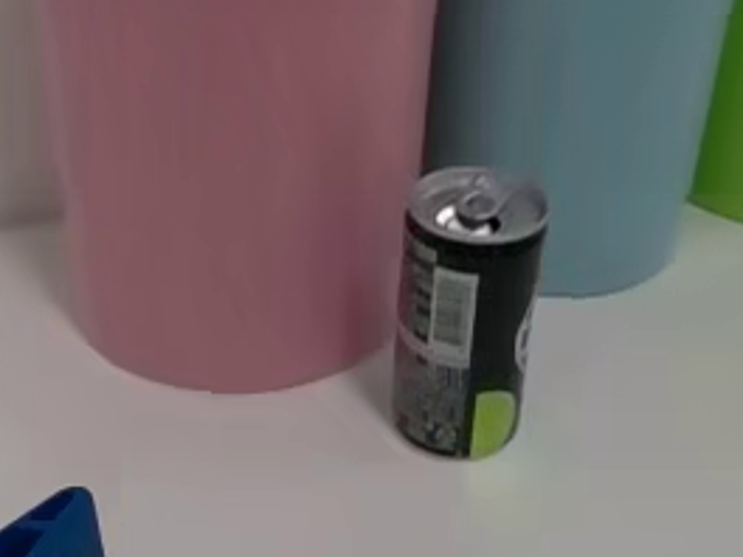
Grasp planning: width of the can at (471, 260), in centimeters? About 4.8 centimeters.
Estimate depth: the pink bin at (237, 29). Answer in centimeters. Maybe 38.0 centimeters.
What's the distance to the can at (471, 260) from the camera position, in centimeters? It's 39.0 centimeters away.
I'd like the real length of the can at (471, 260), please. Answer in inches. 4.4 inches end to end.
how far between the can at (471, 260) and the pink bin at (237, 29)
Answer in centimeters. Best guess: 11.3 centimeters.
